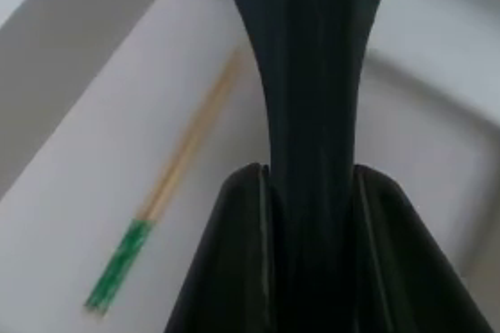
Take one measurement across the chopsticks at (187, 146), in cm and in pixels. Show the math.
Actual size ≈ 23.4 cm
Edge pixels: (92, 312), (241, 53)
Apparent size = √((241 - 92)² + (312 - 53)²) = 299 px
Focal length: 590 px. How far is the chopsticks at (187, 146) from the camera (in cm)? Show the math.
Depth = focal length × actual size / apparent size = 590 × 23.4 / 299 = 46.2 cm
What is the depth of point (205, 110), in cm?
46.7
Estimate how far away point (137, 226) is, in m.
0.44
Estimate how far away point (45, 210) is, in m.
0.43
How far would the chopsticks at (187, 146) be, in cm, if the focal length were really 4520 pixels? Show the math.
Depth = focal length × actual size / apparent size = 4520 × 23.4 / 299 = 353.7 cm
